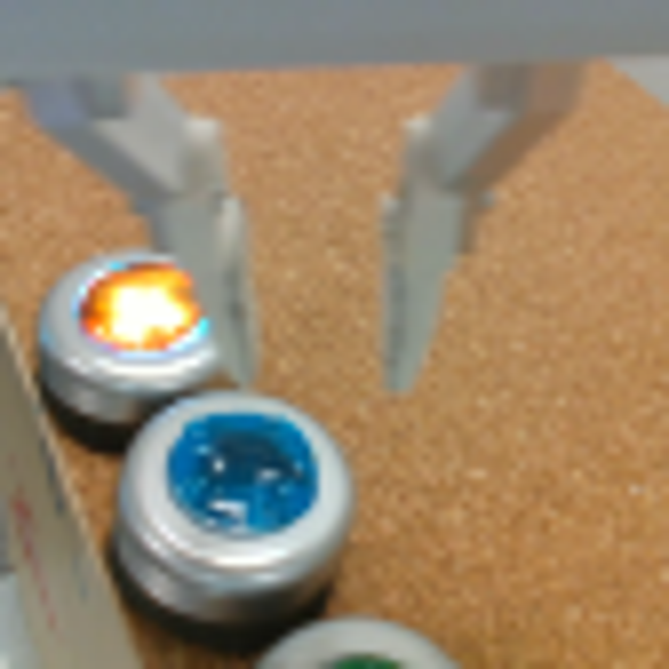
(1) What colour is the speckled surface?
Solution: Brown, like cork
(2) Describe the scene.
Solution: Two pale gripper fingers reach down over a speckled brown surface. Below and to the left are round silver objects with coloured centres: one glowing orange, one blue and one green that is partly cut off by the bottom edge. A pale panel-like object runs along the lower left edge.
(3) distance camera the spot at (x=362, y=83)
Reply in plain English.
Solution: Looks like 19.4 inches.
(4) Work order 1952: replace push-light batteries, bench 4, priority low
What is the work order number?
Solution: 1952
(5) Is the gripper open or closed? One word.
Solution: Open
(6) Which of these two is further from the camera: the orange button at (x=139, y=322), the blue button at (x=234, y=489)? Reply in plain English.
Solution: The orange button, I'd say.
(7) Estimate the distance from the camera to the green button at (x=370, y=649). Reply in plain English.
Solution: 8.4 inches or so.
